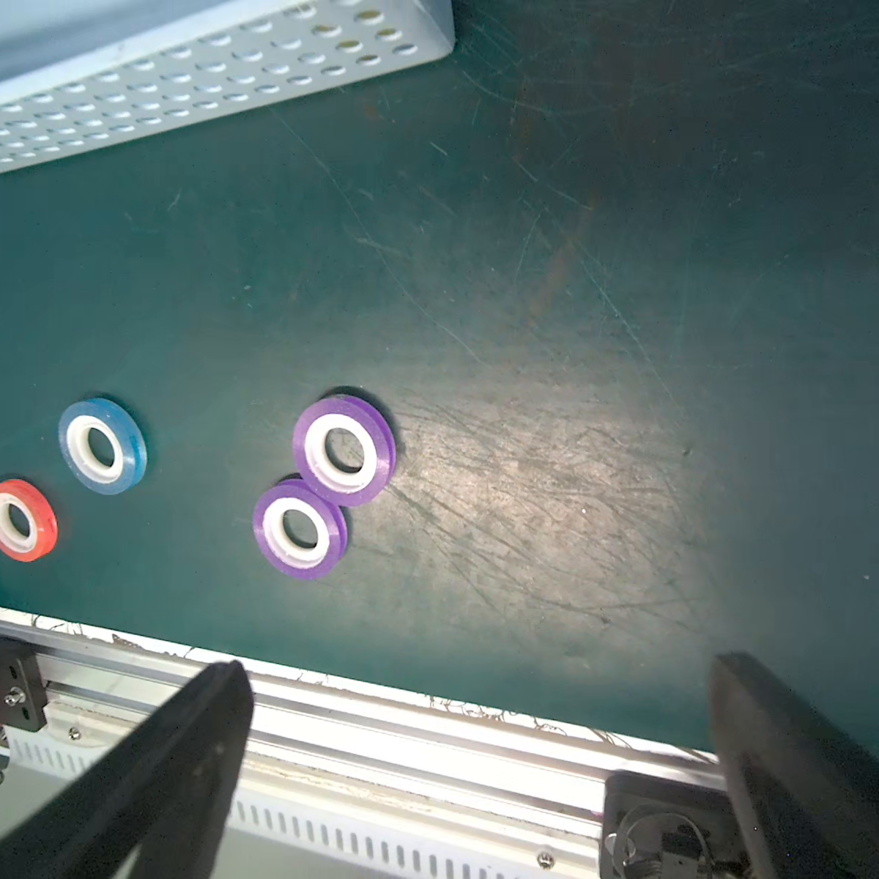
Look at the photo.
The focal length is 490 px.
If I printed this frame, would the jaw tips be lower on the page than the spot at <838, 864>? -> No.
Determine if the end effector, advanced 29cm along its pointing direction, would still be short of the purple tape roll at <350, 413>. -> No
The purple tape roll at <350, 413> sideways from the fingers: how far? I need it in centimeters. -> Approximately 6.0cm to the left.
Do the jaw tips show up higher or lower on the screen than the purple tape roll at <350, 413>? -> The jaw tips are lower in the picture.
